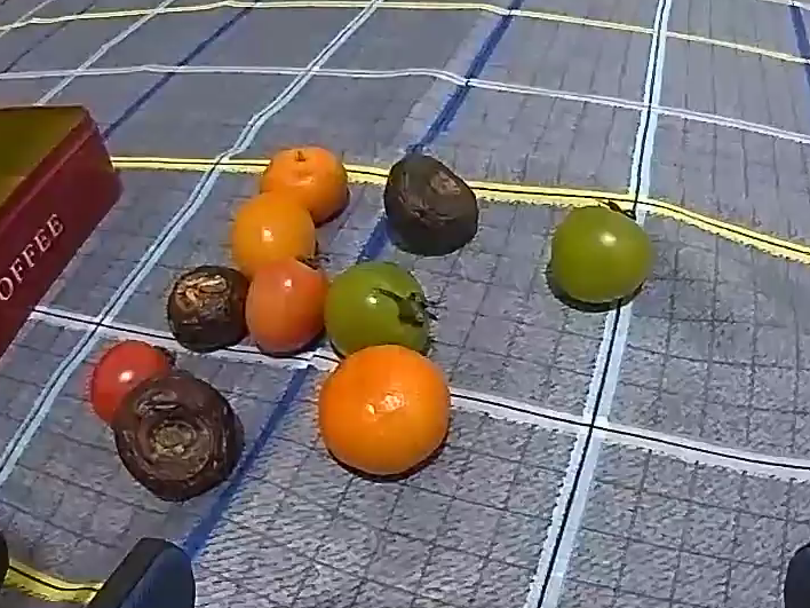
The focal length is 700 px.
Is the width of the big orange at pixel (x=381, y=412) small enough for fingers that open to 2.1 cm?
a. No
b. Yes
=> a.
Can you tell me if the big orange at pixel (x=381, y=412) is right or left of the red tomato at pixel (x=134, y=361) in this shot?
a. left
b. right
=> b.
